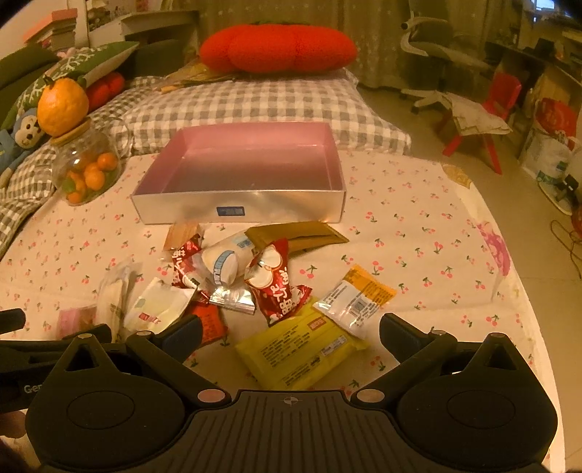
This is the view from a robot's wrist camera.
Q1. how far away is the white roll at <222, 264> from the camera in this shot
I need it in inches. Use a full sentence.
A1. The white roll at <222, 264> lies at roughly 8.8in from the camera.

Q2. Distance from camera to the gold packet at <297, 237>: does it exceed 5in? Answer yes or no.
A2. Yes.

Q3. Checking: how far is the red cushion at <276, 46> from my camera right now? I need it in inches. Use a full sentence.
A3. The z-distance from the camera to the red cushion at <276, 46> is 16.4in.

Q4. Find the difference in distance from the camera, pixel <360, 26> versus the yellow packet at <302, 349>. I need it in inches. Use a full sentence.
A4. In this image, pixel <360, 26> is behind the yellow packet at <302, 349> by roughly 46.3in.

